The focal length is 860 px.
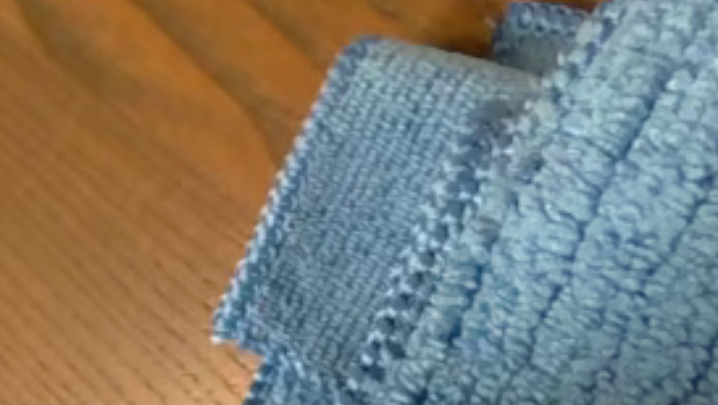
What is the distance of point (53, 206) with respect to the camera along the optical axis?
0.172 metres

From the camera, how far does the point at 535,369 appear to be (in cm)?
9.2

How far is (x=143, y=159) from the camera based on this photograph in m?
0.166

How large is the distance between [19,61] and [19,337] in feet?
0.194

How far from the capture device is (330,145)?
0.413 feet

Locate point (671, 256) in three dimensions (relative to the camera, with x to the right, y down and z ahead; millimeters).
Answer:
(31, 6, 91)

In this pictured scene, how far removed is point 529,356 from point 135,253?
0.095 m

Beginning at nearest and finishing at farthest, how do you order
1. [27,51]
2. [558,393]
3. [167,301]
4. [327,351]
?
[558,393]
[327,351]
[167,301]
[27,51]

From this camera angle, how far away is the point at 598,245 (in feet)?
0.304

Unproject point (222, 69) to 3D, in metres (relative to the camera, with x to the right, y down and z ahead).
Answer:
(-0.026, -0.025, 0.162)

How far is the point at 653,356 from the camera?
91 millimetres

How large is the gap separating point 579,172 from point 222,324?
2.39 inches

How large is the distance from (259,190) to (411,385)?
0.071 m

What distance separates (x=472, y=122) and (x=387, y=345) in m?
0.037

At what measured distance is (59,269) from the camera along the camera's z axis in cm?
17.0

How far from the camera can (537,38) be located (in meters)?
0.137

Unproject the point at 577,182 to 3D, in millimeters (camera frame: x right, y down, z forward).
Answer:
(22, -2, 93)

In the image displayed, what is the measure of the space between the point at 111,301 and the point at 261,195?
3.8cm

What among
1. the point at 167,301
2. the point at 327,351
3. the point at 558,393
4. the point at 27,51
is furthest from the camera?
the point at 27,51

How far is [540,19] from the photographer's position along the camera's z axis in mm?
138

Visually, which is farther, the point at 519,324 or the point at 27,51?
the point at 27,51

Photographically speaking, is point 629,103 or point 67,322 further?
point 67,322
